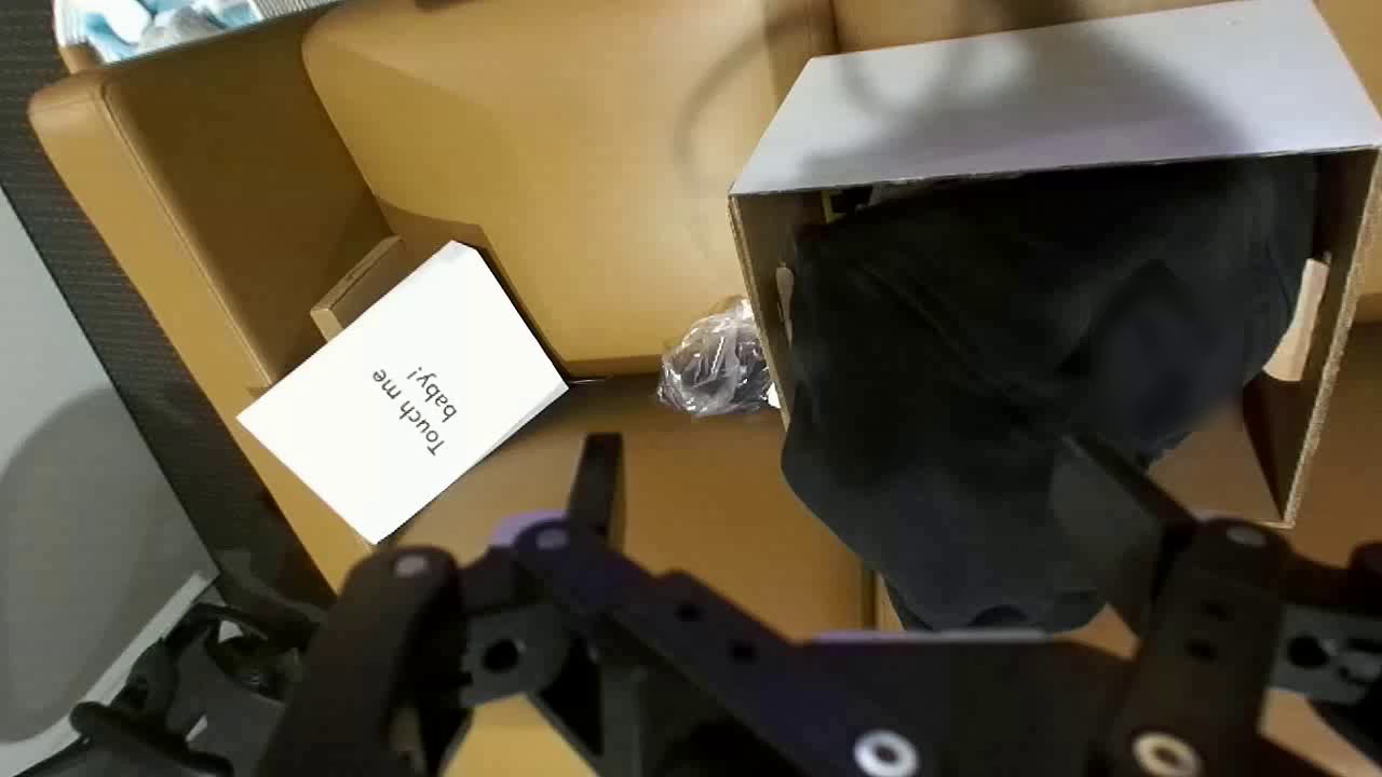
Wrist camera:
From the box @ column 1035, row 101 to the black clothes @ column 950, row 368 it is 20.2 cm.
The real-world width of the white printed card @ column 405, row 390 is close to 31.2 cm.
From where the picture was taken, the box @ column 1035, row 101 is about 55.9 cm away.
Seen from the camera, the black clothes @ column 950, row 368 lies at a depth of 53.6 cm.
